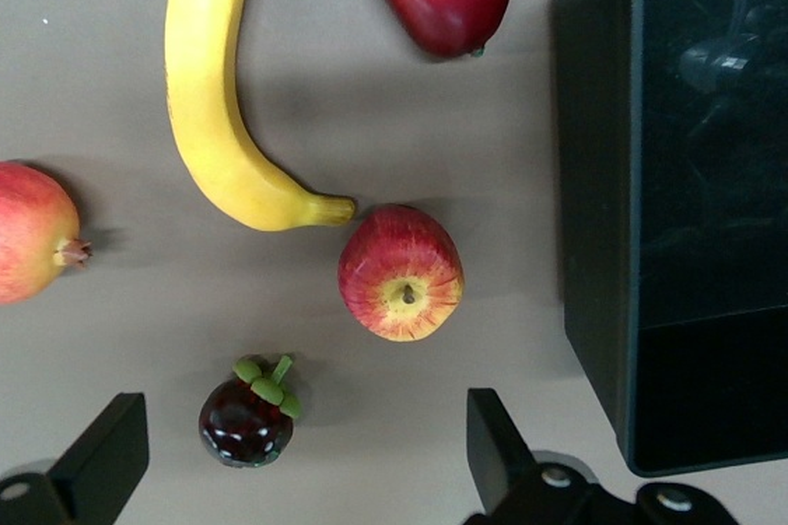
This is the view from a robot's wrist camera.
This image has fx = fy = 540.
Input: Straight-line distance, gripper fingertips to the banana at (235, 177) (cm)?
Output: 15.6 centimeters
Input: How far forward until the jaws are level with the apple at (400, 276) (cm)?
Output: 12.0 centimeters
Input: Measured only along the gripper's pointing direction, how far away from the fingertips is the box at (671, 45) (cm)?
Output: 13.9 centimeters
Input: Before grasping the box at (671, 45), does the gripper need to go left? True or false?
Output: false
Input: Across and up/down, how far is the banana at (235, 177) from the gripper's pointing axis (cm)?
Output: 4.9 centimeters left, then 6.2 centimeters up
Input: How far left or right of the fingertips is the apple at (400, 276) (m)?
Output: 0.040 meters right
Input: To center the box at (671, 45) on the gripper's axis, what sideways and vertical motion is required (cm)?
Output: 18.6 centimeters right, then 13.3 centimeters up
